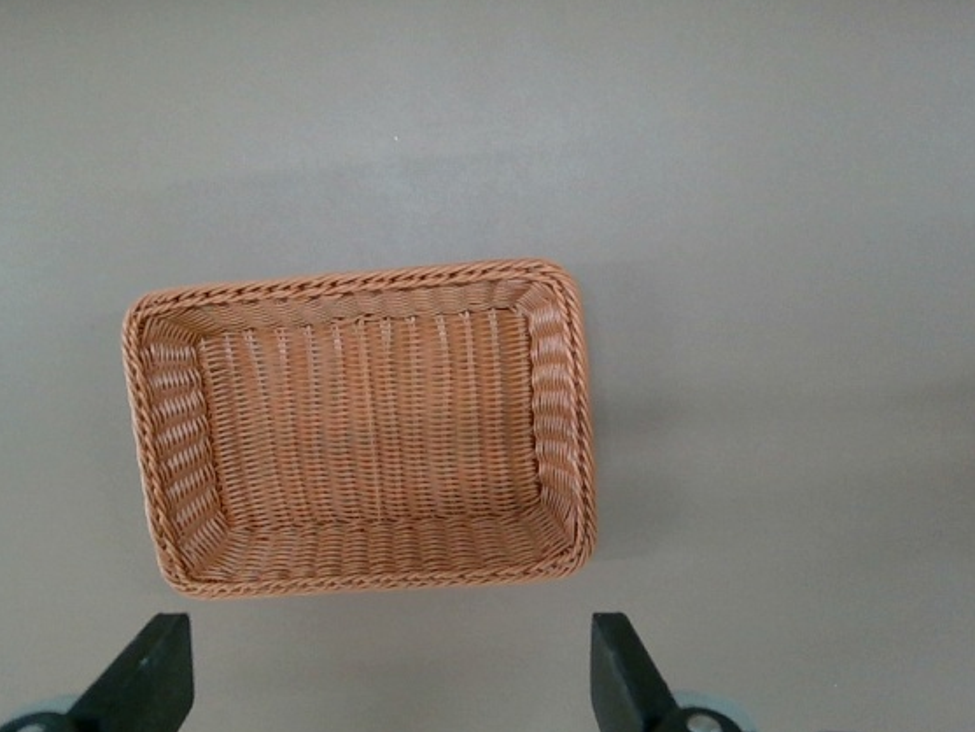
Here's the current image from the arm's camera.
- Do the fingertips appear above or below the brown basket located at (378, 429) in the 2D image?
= below
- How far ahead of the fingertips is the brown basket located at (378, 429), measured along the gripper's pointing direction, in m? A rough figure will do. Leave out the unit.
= 0.40
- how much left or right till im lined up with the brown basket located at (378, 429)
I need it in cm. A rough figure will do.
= left: 4
